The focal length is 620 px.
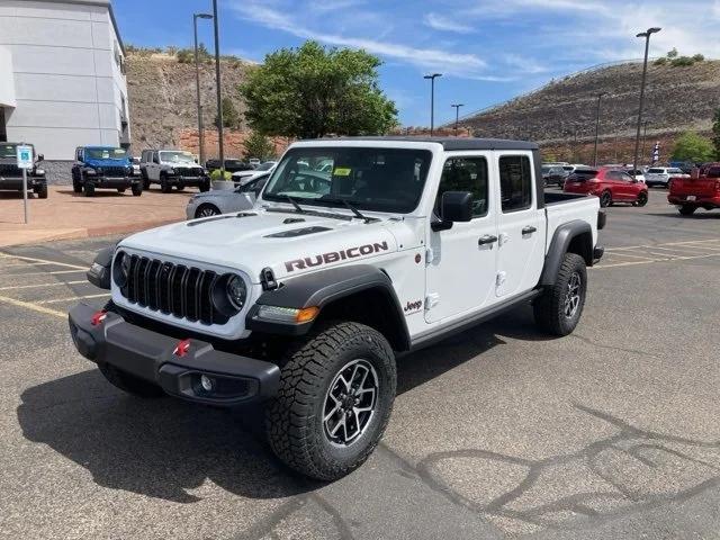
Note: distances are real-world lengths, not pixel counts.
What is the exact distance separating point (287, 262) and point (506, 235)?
7.41 ft

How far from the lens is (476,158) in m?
4.59

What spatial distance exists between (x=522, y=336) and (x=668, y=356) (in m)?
1.27

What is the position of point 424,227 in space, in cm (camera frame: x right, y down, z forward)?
(41, -27, 398)

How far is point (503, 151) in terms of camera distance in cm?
495

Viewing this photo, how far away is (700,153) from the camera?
5550 centimetres

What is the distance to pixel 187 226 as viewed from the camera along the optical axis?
4.02 meters

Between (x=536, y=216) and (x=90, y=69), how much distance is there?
1253 inches

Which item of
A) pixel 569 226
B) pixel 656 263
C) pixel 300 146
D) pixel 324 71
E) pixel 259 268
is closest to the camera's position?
pixel 259 268

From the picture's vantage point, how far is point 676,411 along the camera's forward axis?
171 inches

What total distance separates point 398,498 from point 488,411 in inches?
51.7

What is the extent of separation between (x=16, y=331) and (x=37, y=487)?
315cm

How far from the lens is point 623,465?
3.56m

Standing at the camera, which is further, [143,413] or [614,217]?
[614,217]

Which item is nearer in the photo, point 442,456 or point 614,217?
point 442,456

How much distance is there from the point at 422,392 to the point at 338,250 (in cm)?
161

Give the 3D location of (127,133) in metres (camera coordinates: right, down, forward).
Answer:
(-15.23, -8.96, 40.91)

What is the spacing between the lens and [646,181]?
44.3 meters

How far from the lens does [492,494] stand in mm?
3232

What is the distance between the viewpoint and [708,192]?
65.4ft

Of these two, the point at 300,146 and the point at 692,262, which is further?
the point at 692,262

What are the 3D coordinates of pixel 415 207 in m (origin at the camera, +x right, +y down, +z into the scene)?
(0.36, -0.40, 4.03)

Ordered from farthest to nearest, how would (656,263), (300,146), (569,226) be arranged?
(656,263), (569,226), (300,146)
